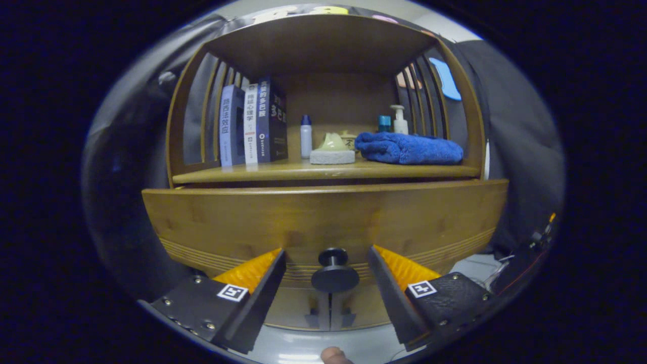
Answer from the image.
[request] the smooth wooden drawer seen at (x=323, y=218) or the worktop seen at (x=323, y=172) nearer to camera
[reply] The smooth wooden drawer is closer to the camera.
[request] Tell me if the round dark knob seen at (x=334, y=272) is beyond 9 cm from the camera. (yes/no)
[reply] yes
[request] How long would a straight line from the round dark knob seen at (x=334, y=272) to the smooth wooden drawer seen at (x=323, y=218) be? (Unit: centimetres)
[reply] Around 5.4 cm, point to point.
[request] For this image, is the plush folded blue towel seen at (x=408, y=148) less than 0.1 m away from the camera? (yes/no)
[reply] no
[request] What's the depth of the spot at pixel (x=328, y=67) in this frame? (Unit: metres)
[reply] That's 0.412 m.
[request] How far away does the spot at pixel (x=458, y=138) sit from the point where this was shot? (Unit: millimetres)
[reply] It's roughly 523 mm from the lens.
